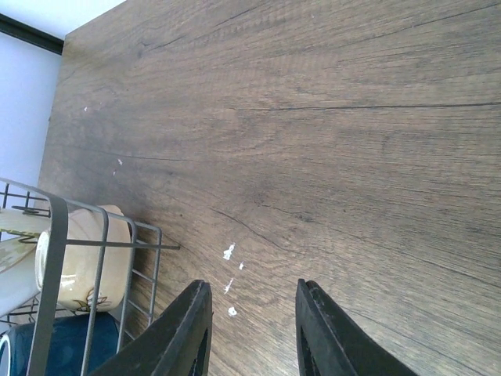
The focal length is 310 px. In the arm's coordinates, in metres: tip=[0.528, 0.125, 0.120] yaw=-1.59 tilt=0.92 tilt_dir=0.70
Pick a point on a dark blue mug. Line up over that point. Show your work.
Dark blue mug: at (65, 359)
Going straight down, the gripper lands at: (371, 278)
Error right in the picture ≈ -0.253 m
Error up in the picture ≈ -0.082 m
Picture right, in the arm's axes = (cos(yaw), sin(yaw)) = (cos(-1.59), sin(-1.59)) = (-0.019, -1.000)
Picture up, in the arm's axes = (-sin(yaw), cos(yaw)) = (1.000, -0.019)
Move = error right * picture right + error up * picture up = -0.253 * (-0.019, -1.000) + (-0.082) * (1.000, -0.019) = (-0.077, 0.255) m
Target = tip + move = (0.528, 0.125) + (-0.077, 0.255) = (0.451, 0.380) m
Distance to move = sqrt((-0.077)^2 + 0.255^2) = 0.266 m
Lined up before the move (within 0.02 m)? 0.266 >= 0.02, so no
